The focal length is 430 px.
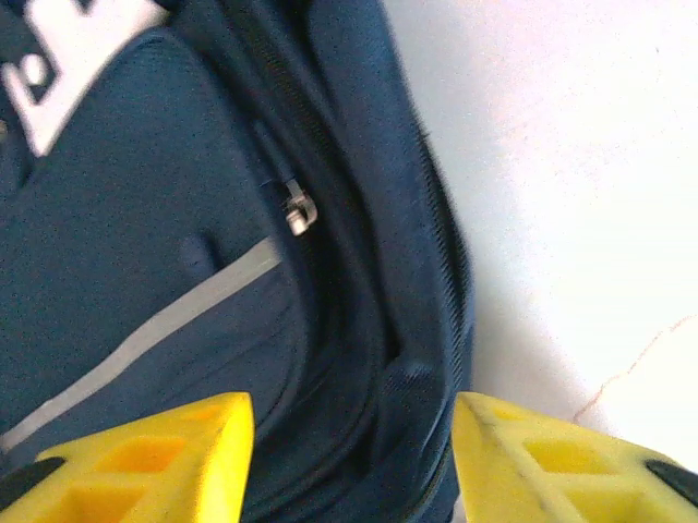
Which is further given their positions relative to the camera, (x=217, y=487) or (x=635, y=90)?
(x=635, y=90)

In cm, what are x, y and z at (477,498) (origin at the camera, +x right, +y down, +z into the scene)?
(2.4, 4.4, 7.8)

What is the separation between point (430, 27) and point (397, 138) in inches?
3.05

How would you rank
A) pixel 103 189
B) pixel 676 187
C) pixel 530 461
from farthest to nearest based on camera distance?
pixel 103 189 > pixel 676 187 > pixel 530 461

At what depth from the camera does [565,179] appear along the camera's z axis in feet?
0.489

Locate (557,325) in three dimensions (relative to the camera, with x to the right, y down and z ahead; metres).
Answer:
(0.078, 0.024, 0.159)

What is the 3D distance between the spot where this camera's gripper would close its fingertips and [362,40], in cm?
9.3

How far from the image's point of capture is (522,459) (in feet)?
0.211

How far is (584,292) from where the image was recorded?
0.152m

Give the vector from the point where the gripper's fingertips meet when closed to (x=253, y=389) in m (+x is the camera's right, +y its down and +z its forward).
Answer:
(-0.036, 0.015, 0.067)

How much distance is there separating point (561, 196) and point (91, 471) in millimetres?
153

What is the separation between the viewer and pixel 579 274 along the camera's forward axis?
5.98 inches

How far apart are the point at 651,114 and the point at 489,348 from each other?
0.098 meters

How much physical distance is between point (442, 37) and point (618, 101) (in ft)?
0.216

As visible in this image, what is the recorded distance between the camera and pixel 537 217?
15.6cm

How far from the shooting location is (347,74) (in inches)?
4.48

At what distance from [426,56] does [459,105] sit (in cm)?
2.3

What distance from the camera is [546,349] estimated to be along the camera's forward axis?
16.2 cm

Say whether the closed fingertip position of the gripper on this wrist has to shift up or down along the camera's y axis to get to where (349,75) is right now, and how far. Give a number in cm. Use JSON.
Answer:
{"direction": "up", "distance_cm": 8.3}

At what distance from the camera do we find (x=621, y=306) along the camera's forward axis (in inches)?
5.81

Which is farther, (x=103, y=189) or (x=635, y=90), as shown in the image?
(x=103, y=189)

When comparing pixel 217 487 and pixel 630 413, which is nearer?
pixel 217 487

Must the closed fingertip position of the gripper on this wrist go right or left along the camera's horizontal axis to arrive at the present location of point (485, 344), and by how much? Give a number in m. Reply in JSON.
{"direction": "right", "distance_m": 0.055}

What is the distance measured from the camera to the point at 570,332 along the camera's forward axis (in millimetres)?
157

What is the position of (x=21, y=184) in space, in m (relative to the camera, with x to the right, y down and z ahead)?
(-0.166, -0.039, 0.216)

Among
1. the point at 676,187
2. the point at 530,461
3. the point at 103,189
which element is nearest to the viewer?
the point at 530,461
